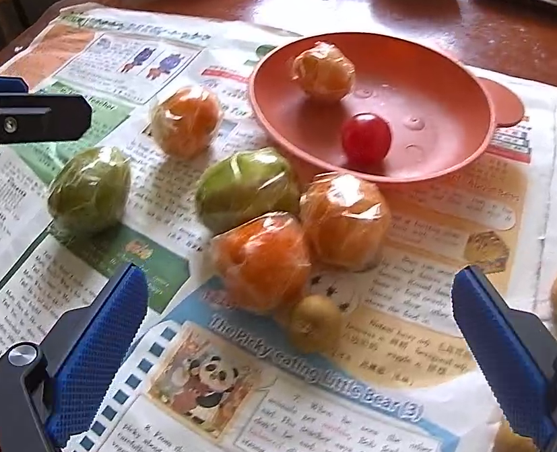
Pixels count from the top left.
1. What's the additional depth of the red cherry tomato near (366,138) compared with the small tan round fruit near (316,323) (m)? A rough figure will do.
0.05 metres.
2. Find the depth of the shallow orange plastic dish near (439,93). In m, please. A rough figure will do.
0.25 metres.
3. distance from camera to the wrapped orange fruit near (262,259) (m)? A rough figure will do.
0.16 metres.
